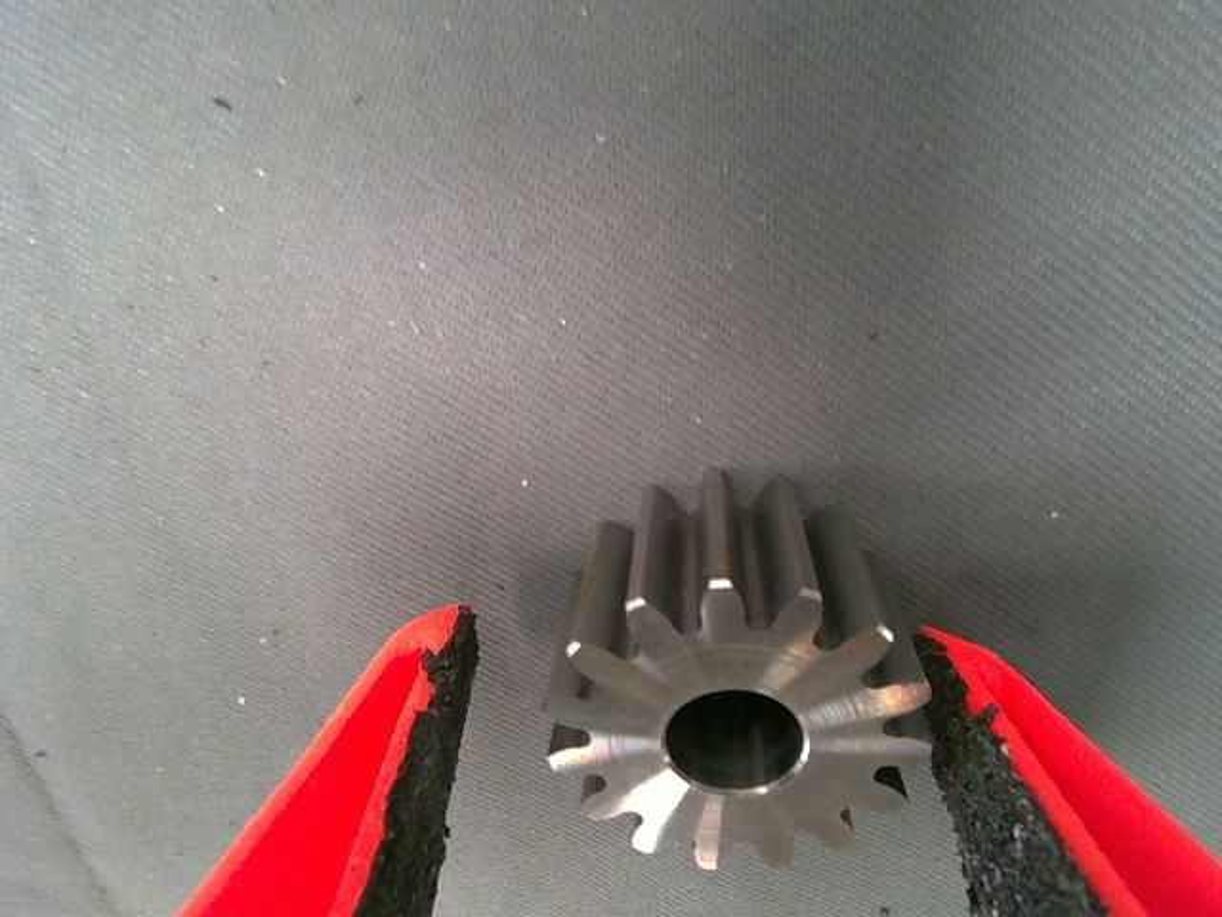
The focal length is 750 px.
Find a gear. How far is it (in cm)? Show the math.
Location: (715, 711)
Opposite edges: (554, 670), (919, 670)
Apparent size = 919 − 554 = 365 px
Physical size ≈ 4.0 cm
Distance = focal length × physical size / apparent size = 750 × 4.0 / 365 = 8.2 cm
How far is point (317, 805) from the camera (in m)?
0.064
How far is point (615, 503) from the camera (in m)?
0.093
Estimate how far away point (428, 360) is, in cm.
8.6
